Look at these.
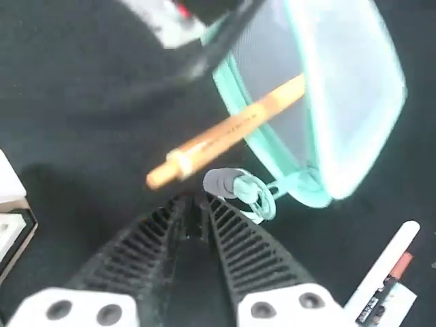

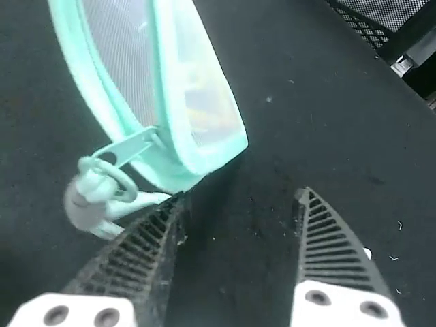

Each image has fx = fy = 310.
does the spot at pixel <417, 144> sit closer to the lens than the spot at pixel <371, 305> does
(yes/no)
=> no
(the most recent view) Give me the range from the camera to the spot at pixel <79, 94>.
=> ~11.1 inches
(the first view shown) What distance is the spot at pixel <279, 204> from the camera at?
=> ~10.6 inches
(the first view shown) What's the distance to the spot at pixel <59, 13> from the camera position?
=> ~10.1 inches
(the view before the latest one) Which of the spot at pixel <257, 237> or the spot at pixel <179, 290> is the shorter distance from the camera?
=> the spot at pixel <257, 237>
